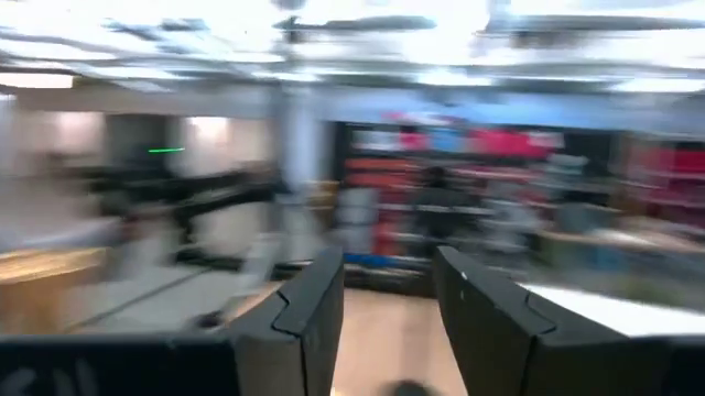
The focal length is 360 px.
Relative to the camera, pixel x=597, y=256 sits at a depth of 3367 mm.
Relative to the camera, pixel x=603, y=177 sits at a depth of 3346 mm.
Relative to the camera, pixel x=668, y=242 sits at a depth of 2090 mm.
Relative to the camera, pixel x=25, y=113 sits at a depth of 3934 mm.
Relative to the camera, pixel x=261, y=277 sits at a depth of 775 mm.
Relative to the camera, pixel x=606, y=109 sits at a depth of 3414 mm.
